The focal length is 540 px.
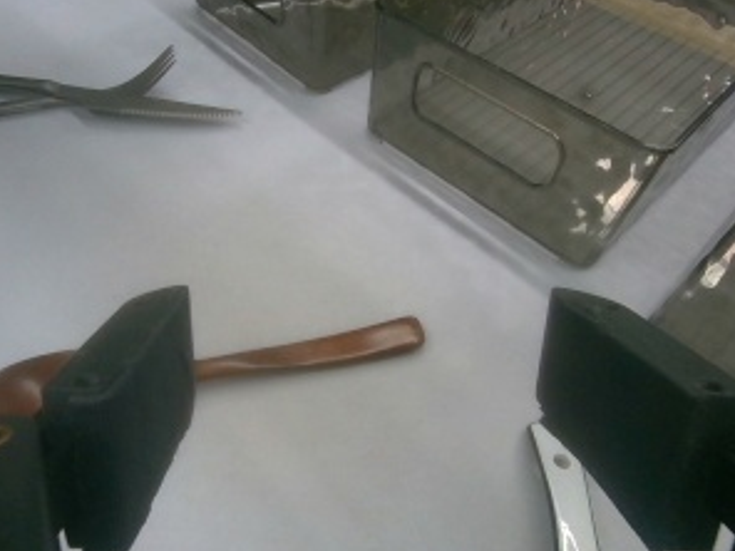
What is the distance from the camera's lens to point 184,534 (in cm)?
18.8

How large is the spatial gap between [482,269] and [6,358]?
22.4 cm

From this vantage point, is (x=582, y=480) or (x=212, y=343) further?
(x=212, y=343)

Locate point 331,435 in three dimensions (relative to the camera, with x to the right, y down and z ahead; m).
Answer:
(-0.015, 0.064, 0.215)

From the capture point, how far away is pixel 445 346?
0.24 m

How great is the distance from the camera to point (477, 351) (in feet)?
0.80

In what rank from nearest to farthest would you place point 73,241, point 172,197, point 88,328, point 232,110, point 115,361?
point 115,361 → point 88,328 → point 73,241 → point 172,197 → point 232,110

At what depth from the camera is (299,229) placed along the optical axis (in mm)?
278

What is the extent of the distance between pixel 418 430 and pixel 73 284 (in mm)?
174

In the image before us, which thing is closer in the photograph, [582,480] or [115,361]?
[115,361]

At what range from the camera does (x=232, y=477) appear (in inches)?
7.93

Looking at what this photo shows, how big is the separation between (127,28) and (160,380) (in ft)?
1.27

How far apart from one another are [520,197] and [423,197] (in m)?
0.05

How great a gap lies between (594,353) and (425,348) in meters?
0.15

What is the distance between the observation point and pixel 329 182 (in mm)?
300

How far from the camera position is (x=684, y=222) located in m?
0.30

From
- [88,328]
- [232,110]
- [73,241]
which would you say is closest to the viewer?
[88,328]

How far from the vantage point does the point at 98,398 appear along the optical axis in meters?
0.06

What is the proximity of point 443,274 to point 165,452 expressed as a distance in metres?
0.20

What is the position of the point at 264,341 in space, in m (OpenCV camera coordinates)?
(-0.046, 0.029, 0.238)

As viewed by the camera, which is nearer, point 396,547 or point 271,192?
point 396,547

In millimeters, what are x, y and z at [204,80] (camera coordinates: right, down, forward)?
(-107, -128, 347)

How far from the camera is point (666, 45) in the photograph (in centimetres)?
40.4
